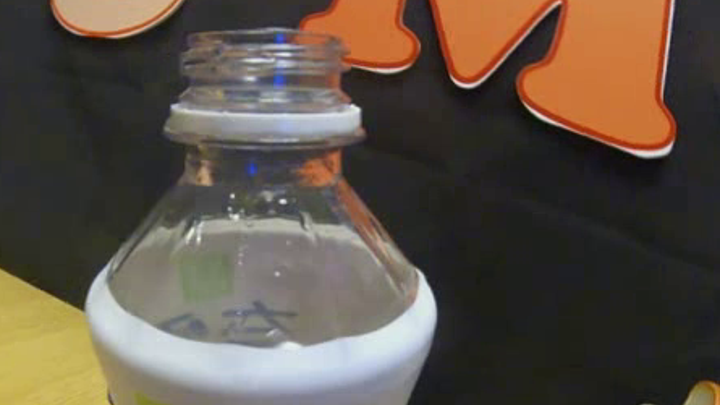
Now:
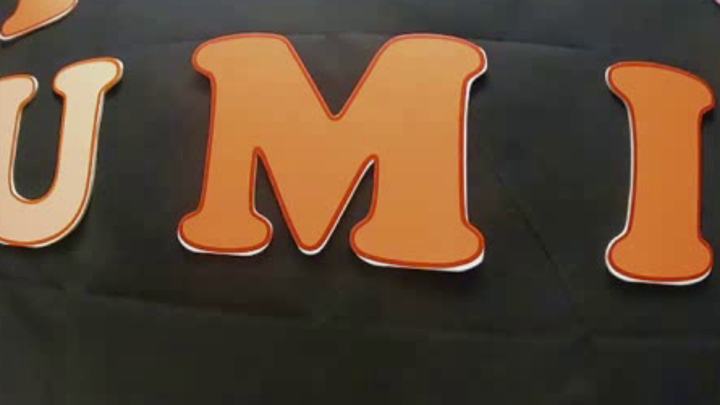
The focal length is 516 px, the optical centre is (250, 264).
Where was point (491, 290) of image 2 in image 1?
[666, 194]
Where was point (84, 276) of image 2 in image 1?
[168, 74]
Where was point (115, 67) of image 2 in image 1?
out of view
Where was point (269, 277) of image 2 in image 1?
[404, 107]
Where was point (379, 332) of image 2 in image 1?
[524, 209]
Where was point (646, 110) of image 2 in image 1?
out of view
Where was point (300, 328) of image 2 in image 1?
[427, 180]
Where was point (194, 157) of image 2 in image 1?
out of view
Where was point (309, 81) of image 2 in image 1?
out of view
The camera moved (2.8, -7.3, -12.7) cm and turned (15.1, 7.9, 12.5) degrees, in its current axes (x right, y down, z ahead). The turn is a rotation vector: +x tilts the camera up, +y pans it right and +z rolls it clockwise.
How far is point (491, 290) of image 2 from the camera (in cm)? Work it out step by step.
Match in image 1: (666, 194)
Lens distortion: too large to triangulate
Estimated depth ~ 50.5 cm
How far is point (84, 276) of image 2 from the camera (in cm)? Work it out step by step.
Match in image 1: (168, 74)
Lens distortion: too large to triangulate
Estimated depth ~ 65.9 cm
